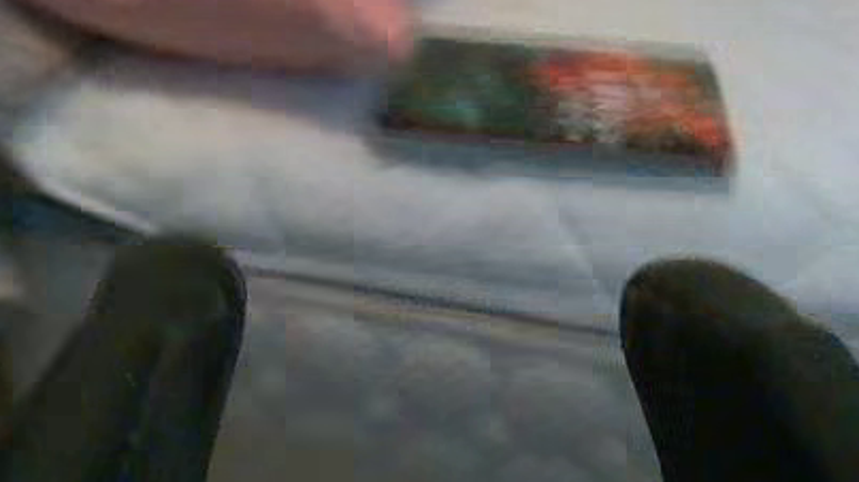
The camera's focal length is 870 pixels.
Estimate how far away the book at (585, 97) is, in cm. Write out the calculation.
Actual size ≈ 20.6 cm
Edge pixels: (395, 75), (726, 115)
Size in the image = √((726 - 395)² + (115 - 75)²) = 333 px
Depth = focal length · actual size / size in the image = 870 · 20.6 / 333 = 53.8 cm
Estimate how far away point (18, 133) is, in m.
0.551
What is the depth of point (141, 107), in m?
0.574
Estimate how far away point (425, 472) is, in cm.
56.7
